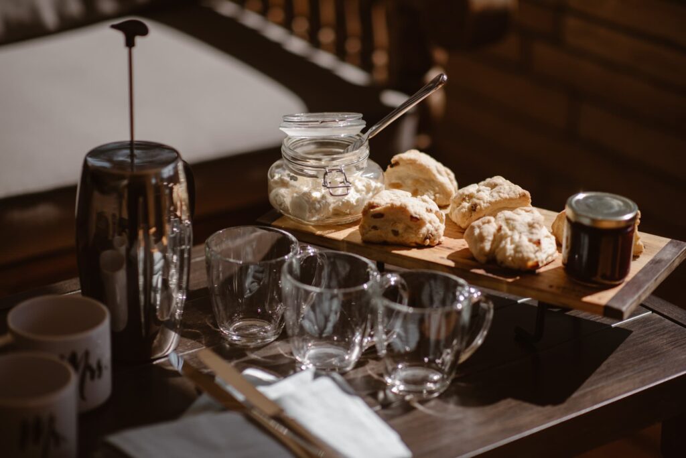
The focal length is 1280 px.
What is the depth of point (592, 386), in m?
1.06
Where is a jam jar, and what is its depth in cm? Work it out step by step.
Pixel: (323, 170)
Opposite edges: (319, 223), (327, 112)
Size in pixels = √((327 - 319)² + (223 - 112)²) = 111 px
Actual size ≈ 10.4 cm
Distance = focal length · actual size / size in pixels = 1280 · 10.4 / 111 = 119.9 cm
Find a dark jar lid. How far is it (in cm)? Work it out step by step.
Pixel: (601, 209)
Opposite edges: (565, 206), (636, 213)
Size in pixels = √((636 - 565)² + (213 - 206)²) = 71 px
Actual size ≈ 6.0 cm
Distance = focal length · actual size / size in pixels = 1280 · 6.0 / 71 = 108.2 cm
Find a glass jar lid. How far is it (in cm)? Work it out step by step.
Pixel: (322, 124)
Opposite edges: (279, 126), (365, 123)
Size in pixels = √((365 - 279)² + (126 - 123)²) = 86 px
Actual size ≈ 8.0 cm
Distance = focal length · actual size / size in pixels = 1280 · 8.0 / 86 = 119.1 cm
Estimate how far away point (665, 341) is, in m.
1.13
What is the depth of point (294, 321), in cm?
106.0
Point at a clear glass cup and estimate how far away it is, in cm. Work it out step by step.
Pixel: (427, 329)
Opposite edges: (400, 395), (450, 276)
Size in pixels = √((450 - 400)² + (395 - 276)²) = 129 px
Actual size ≈ 10.5 cm
Distance = focal length · actual size / size in pixels = 1280 · 10.5 / 129 = 104.2 cm
